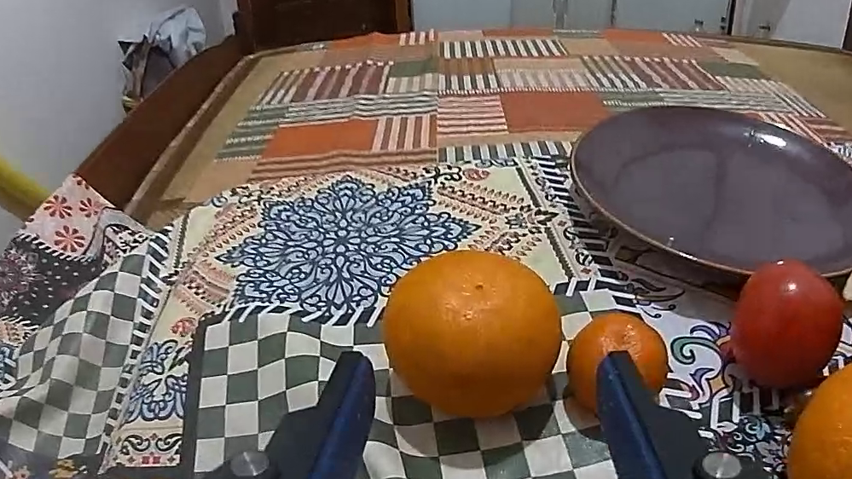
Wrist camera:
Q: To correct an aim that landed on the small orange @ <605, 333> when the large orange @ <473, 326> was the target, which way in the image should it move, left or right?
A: Left
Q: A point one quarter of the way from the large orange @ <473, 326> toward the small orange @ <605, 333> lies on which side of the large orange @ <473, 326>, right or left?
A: Right
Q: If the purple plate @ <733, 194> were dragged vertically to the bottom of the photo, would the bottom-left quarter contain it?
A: No
